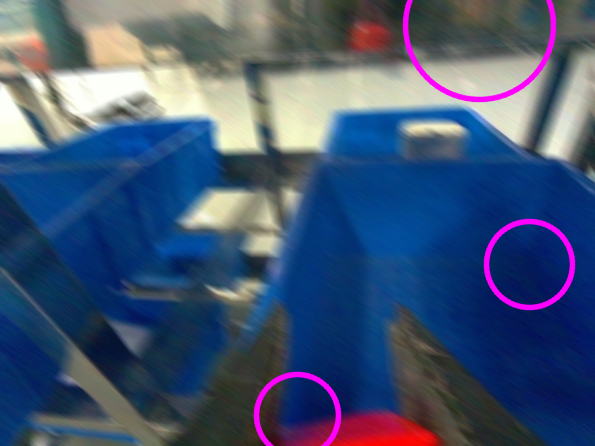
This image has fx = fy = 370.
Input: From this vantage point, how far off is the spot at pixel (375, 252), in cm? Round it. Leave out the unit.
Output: 62
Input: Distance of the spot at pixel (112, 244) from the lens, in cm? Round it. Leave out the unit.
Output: 56
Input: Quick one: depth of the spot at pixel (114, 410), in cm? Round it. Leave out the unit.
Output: 39
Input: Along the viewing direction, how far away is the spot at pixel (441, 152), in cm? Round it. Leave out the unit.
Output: 77
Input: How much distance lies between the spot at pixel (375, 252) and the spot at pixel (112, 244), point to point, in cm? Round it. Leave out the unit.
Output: 42
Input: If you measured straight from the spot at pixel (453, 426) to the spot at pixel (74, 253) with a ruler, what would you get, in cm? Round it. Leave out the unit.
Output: 52
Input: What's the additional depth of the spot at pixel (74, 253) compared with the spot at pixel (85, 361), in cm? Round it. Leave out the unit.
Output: 15
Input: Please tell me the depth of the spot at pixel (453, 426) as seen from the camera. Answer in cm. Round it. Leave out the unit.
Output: 7
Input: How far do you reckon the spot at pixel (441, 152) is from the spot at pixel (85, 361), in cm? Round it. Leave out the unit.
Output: 72
